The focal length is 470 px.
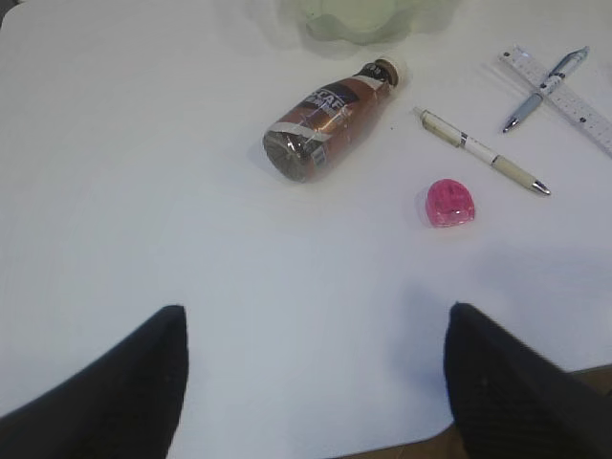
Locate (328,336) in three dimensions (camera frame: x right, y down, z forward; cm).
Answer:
(1.7, 9.7, 37.4)

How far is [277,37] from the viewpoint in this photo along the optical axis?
0.553 m

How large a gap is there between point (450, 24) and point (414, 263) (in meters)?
0.301

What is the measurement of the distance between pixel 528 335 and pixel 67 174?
0.446 m

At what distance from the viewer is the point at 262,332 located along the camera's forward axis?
1.248ft

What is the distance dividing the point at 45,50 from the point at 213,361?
1.473 feet

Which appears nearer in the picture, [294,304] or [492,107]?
[294,304]

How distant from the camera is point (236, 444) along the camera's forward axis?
0.342 m

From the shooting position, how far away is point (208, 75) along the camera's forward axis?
532mm

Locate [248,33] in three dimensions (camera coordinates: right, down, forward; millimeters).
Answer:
(-70, -213, 561)

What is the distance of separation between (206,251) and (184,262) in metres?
0.021

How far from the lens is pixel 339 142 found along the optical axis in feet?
1.397

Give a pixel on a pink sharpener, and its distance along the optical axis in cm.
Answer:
[449, 201], 40.6 cm

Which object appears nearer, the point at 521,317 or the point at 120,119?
the point at 521,317

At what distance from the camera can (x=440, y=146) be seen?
1.493 feet

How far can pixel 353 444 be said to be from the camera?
1.099ft

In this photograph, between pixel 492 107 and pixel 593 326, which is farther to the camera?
pixel 492 107

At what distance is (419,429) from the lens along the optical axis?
1.102 ft

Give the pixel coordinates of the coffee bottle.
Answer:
(325, 117)
